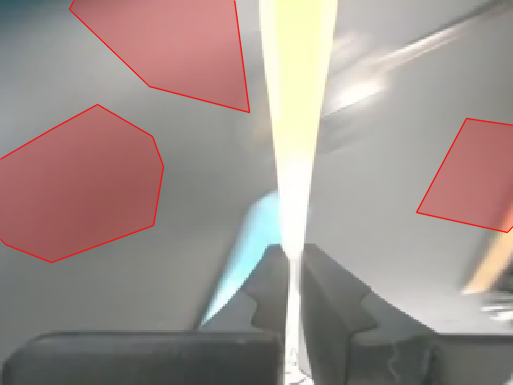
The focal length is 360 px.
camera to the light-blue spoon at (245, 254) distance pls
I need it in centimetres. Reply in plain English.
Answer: The range from the camera to the light-blue spoon at (245, 254) is 14.3 centimeters.
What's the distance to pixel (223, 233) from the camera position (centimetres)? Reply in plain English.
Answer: Measured from the camera, pixel (223, 233) is 14.6 centimeters away.
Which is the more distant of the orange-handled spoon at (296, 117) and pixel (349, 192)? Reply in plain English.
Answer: When the orange-handled spoon at (296, 117) and pixel (349, 192) are compared by camera distance, the farther is pixel (349, 192).
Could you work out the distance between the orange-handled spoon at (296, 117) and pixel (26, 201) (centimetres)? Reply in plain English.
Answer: The actual distance between the orange-handled spoon at (296, 117) and pixel (26, 201) is close to 10.5 centimeters.
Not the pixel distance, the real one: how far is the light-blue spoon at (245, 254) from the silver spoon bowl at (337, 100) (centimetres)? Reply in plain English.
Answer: Taking depth into account, the light-blue spoon at (245, 254) and the silver spoon bowl at (337, 100) are 7.1 centimeters apart.
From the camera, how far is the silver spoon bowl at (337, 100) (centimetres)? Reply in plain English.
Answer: The silver spoon bowl at (337, 100) sits 14.1 centimeters from the camera.
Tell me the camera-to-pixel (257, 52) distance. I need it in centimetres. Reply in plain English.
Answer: From the viewpoint of this photo, pixel (257, 52) is 13.1 centimeters away.
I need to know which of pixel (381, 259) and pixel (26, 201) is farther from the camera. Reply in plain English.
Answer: For pixel (381, 259) versus pixel (26, 201), the deeper object is pixel (381, 259).
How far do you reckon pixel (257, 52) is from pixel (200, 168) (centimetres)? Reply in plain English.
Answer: From pixel (257, 52) to pixel (200, 168) it is 4.8 centimeters.
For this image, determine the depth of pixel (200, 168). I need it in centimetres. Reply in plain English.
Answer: Seen from the camera, pixel (200, 168) lies at a depth of 13.8 centimeters.
